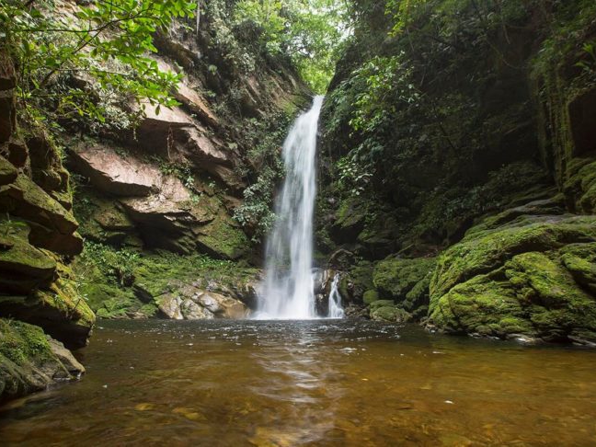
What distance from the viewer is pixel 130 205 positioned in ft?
42.0

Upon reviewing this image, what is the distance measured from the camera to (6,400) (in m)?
2.28

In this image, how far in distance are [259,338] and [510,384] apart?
3.67 metres

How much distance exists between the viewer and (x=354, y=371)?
3477 mm

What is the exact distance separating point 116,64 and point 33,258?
10977 mm

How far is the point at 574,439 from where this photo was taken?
1950 millimetres

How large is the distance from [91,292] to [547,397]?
11.3 m

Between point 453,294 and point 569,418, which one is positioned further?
point 453,294

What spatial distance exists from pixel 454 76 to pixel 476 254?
7697 mm

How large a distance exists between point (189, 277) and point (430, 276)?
26.3 feet

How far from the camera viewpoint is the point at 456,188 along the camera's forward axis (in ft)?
36.8

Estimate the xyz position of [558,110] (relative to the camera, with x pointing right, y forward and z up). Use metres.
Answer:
(5.47, 7.79, 2.37)

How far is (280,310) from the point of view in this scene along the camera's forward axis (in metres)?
12.5

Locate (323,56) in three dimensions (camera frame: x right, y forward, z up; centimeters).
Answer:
(146, 2114, 984)

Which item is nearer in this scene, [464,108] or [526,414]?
[526,414]

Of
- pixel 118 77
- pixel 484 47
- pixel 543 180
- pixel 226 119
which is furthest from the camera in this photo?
pixel 226 119

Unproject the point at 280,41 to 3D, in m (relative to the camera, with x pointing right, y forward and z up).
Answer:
(-0.97, 19.77, 10.07)

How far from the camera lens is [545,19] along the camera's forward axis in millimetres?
8864

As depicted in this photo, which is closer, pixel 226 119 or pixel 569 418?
pixel 569 418

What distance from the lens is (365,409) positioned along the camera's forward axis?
2417mm

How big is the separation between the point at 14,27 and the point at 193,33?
14.6 m

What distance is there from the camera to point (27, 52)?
10.3 ft

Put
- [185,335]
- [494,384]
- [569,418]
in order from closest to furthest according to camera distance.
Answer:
1. [569,418]
2. [494,384]
3. [185,335]
